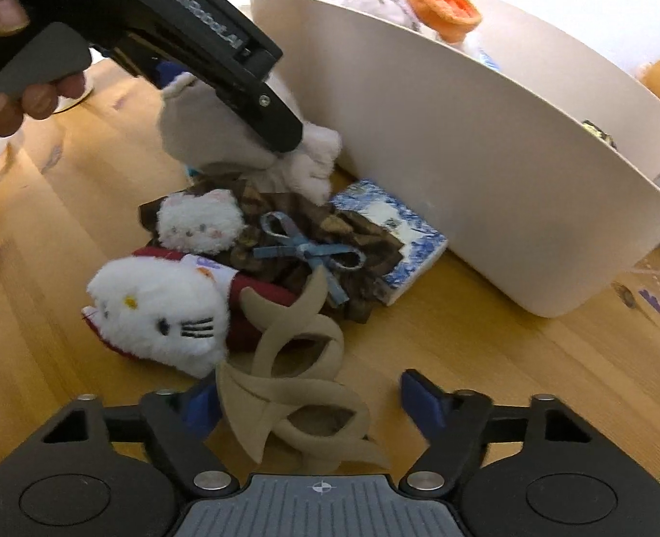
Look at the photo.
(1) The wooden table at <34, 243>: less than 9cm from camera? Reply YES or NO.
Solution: NO
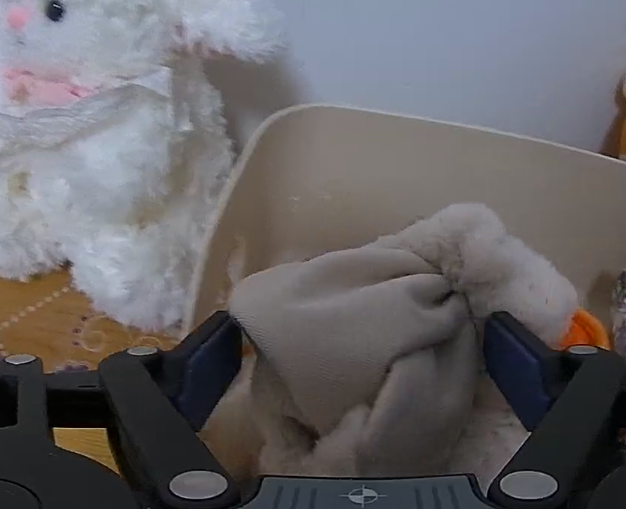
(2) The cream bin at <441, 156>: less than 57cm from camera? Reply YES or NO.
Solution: YES
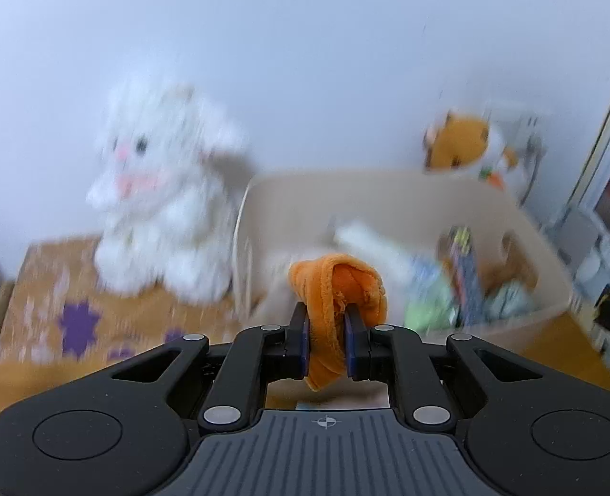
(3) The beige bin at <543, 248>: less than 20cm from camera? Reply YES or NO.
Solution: NO
